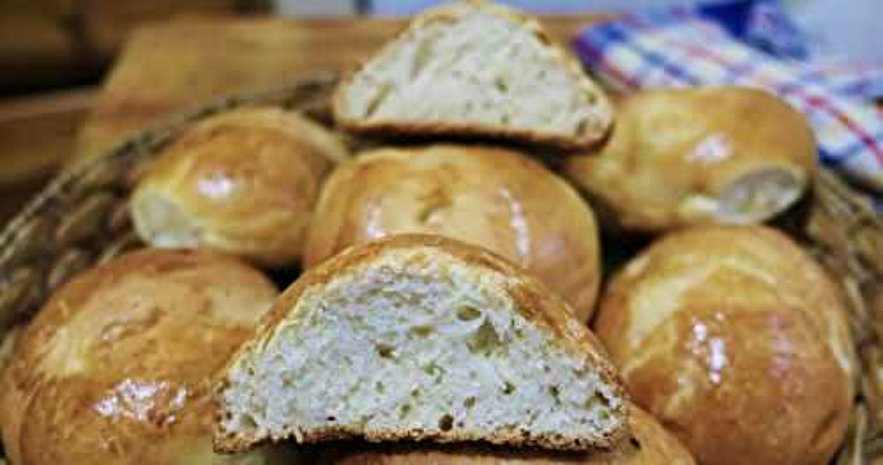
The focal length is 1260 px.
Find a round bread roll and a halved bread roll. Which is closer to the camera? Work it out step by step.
Round bread roll: pixel (467, 213), depth ≈ 37.5 cm
Halved bread roll: pixel (421, 356), depth ≈ 30.0 cm
Compare the depths: 30.0 < 37.5
Closer to the camera: halved bread roll
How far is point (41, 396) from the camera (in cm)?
34.3
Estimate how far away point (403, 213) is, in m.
0.373
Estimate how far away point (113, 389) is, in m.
0.337
